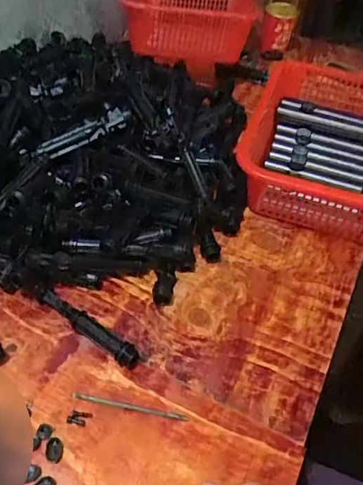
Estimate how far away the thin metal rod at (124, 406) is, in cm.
47.4
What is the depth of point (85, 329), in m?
0.519
